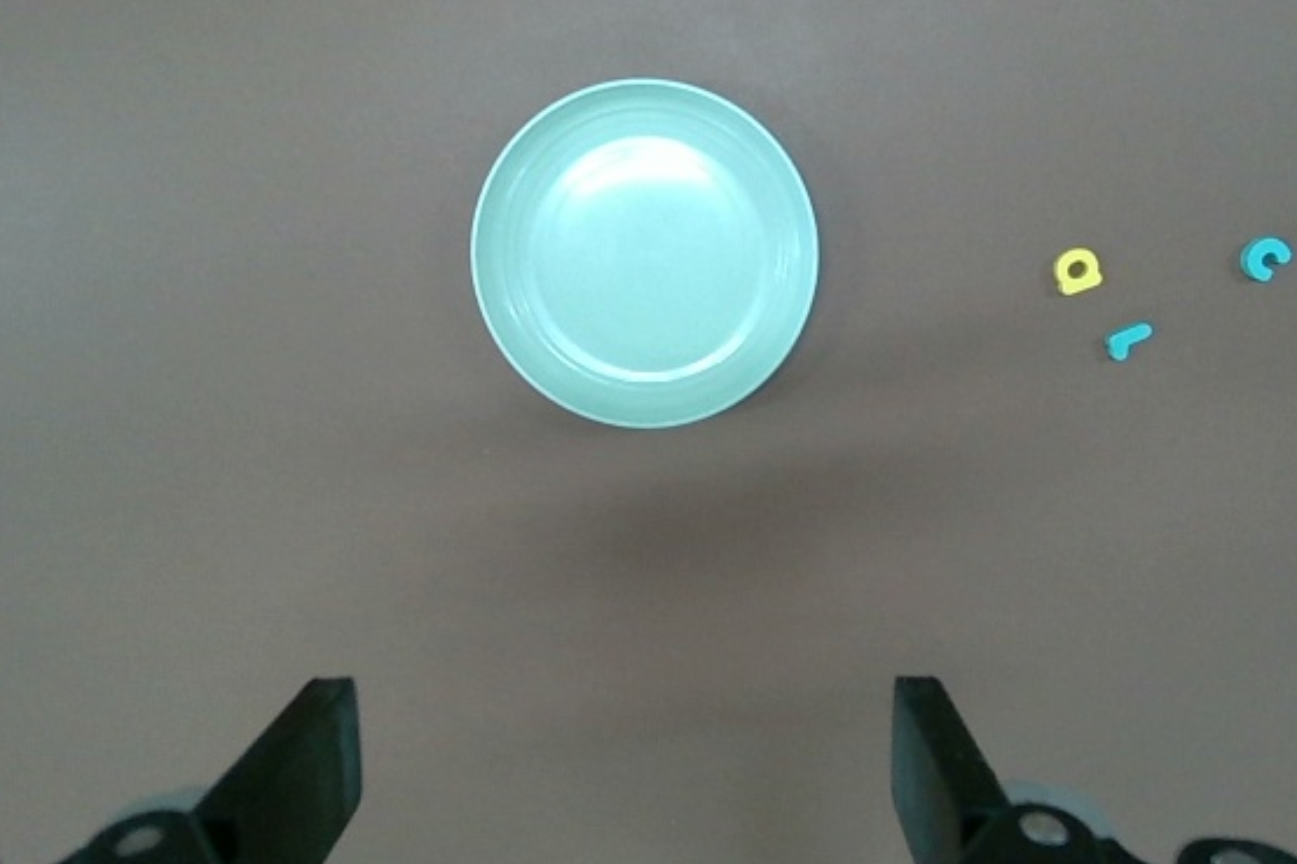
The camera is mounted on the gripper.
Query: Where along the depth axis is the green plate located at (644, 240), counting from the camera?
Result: 534 millimeters
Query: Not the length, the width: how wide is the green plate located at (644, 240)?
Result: 196 millimeters
